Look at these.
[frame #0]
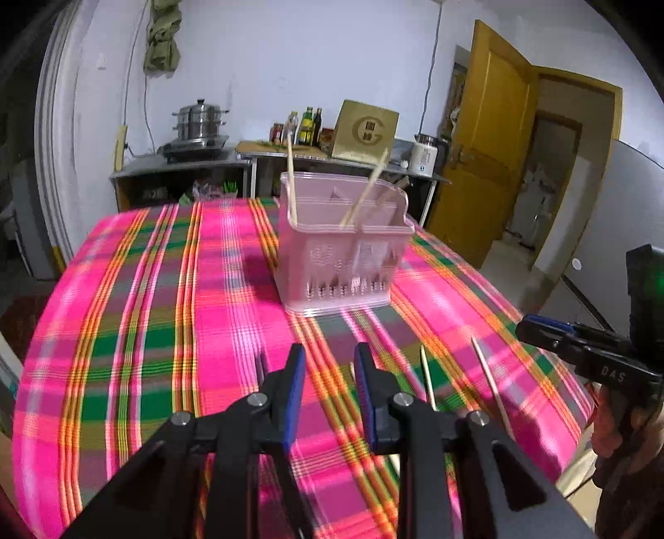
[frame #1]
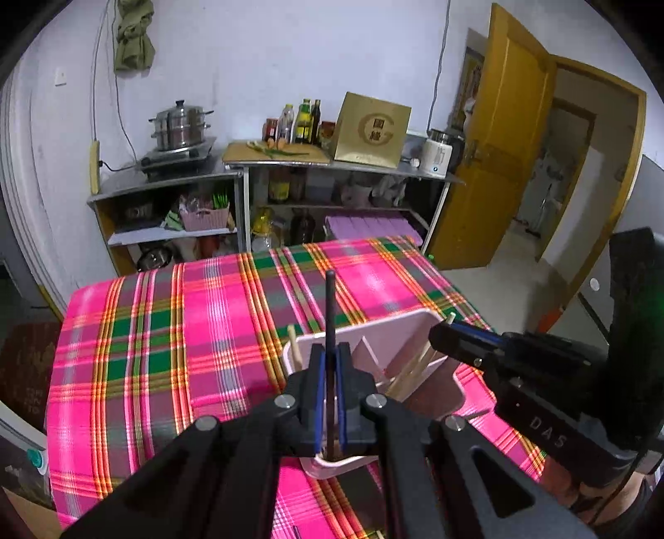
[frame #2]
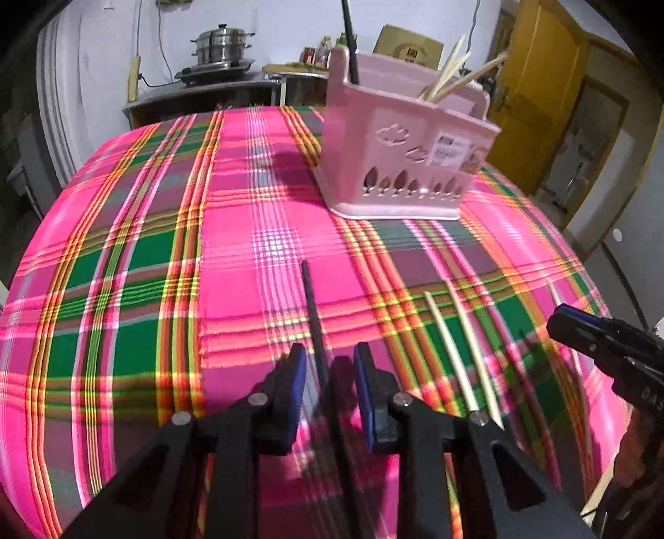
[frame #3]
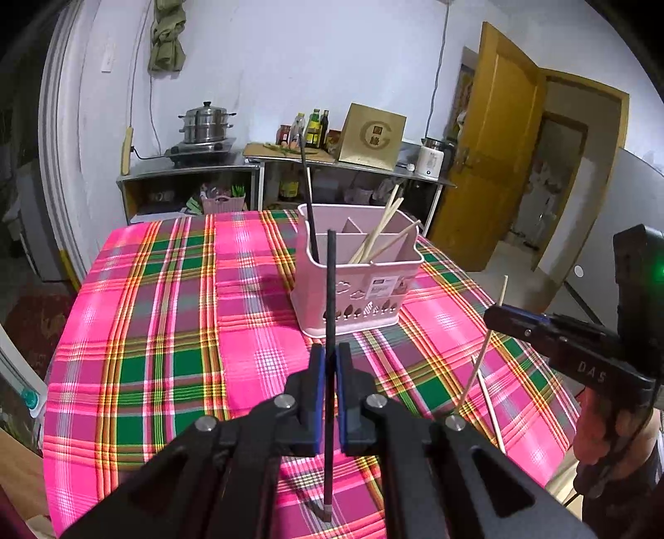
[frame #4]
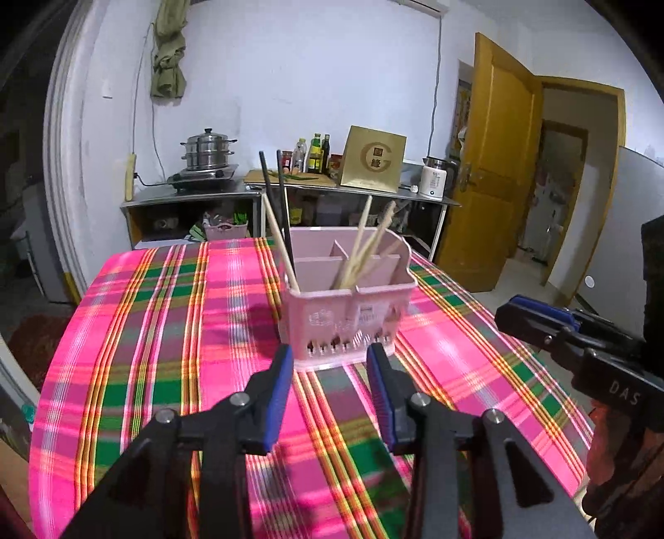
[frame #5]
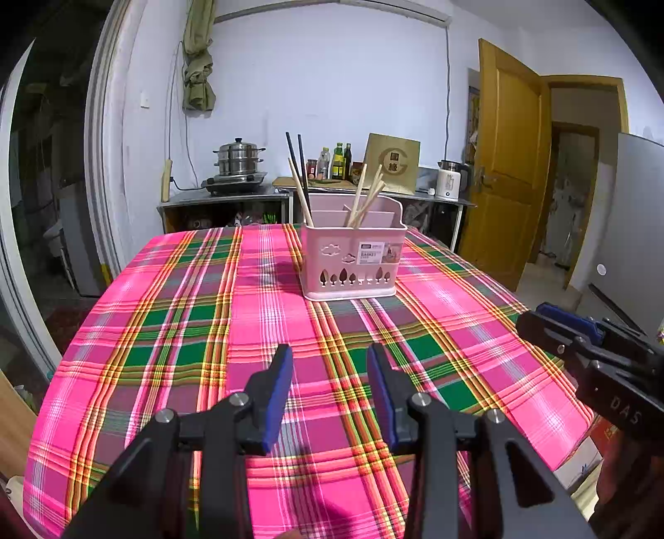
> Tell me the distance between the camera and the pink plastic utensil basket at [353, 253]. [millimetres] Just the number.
350
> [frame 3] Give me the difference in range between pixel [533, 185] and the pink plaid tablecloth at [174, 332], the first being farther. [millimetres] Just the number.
2262
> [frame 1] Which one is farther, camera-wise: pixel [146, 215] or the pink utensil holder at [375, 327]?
pixel [146, 215]
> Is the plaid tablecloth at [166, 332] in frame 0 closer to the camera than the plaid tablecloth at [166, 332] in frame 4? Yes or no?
Yes.
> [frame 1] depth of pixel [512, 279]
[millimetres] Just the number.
1874
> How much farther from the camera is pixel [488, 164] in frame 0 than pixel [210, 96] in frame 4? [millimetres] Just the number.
290
